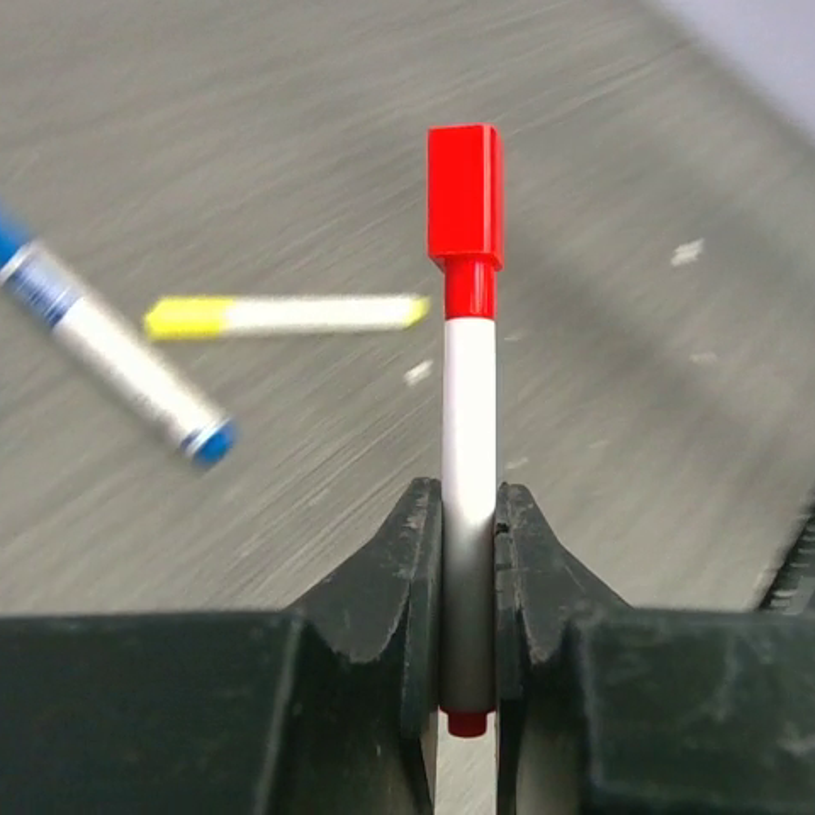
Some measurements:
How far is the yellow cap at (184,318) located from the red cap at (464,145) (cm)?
Roughly 21.4 centimeters.
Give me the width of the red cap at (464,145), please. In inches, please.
Roughly 0.5 inches.
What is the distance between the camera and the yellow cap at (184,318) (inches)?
Roughly 12.0 inches.
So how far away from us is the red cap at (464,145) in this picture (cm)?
Roughly 12.8 centimeters.
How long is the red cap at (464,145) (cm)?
Roughly 3.4 centimeters.
